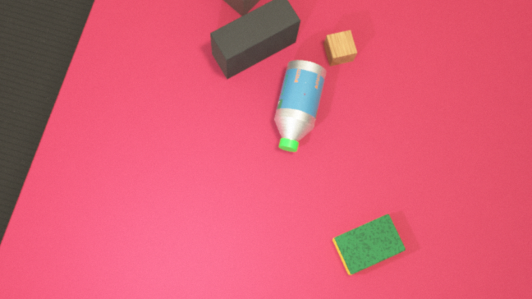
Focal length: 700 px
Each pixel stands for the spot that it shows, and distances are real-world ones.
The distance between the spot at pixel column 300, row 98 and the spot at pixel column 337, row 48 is 5 inches.
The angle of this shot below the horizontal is 77 deg.
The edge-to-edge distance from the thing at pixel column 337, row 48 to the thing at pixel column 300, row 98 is 1 inch.
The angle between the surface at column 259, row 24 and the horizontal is 0 deg.
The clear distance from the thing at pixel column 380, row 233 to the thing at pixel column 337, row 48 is 10 inches.
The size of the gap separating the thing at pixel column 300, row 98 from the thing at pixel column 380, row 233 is 6 inches.
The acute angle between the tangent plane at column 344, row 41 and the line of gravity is 90 deg.
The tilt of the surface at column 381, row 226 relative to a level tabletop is 0 deg.
